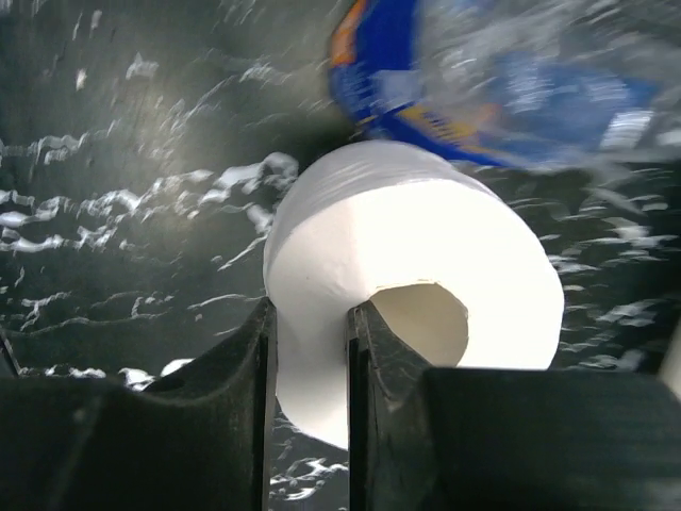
distance from the surface at (580, 434) to the surface at (281, 429) is roughly 36.8 centimetres
The surface at (19, 250) sits 27.1 centimetres from the camera.
The distance from the camera to the surface at (580, 434) is 3.2 centimetres.
The distance separating the surface at (19, 250) and the surface at (152, 88) is roughly 13.9 centimetres.
